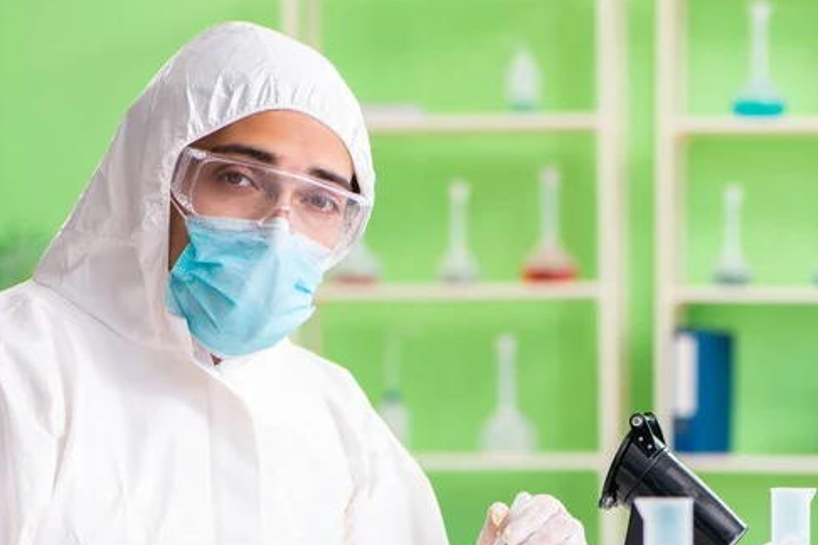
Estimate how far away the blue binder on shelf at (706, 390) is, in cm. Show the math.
Edges: (703, 329), (702, 453)
Physical span ≈ 27.4 cm
Span in pixels = √((703 - 702)² + (453 - 329)²) = 124 px
Focal length ≈ 2460 px
Distance from the camera = focal length · physical span / span in pixels = 2460 · 27.4 / 124 = 543.6 cm
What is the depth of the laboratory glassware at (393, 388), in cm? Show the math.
Edges: (391, 328), (405, 447)
Physical span ≈ 27.9 cm
Span in pixels = √((405 - 391)² + (447 - 328)²) = 120 px
Distance from the camera = focal length · physical span / span in pixels = 2460 · 27.9 / 120 = 572.0 cm
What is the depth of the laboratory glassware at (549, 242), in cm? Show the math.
Edges: (549, 165), (549, 282)
Physical span ≈ 26.6 cm
Span in pixels = 282 - 165 = 117 px
Distance from the camera = focal length · physical span / span in pixels = 2460 · 26.6 / 117 = 559.3 cm
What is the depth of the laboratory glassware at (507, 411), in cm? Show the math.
Edges: (508, 333), (508, 454)
Physical span ≈ 27.8 cm
Span in pixels = 454 - 333 = 121 px
Distance from the camera = focal length · physical span / span in pixels = 2460 · 27.8 / 121 = 565.2 cm
